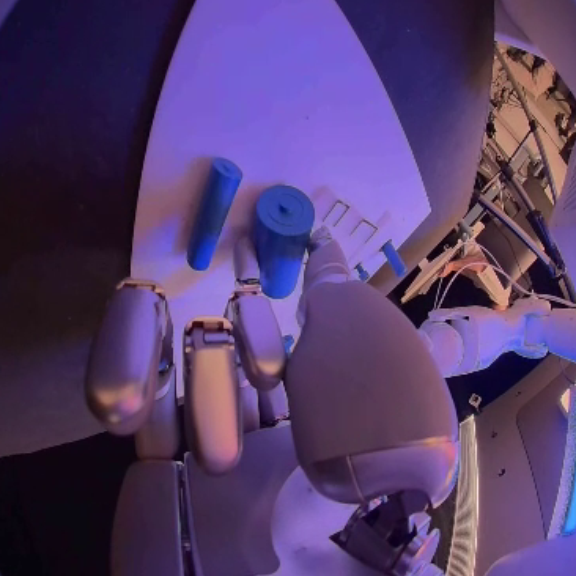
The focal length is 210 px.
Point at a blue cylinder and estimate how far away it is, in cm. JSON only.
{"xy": [225, 177], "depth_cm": 7.9}
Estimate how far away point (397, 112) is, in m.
0.115
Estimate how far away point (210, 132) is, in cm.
7.4
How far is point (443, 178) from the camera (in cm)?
24.0
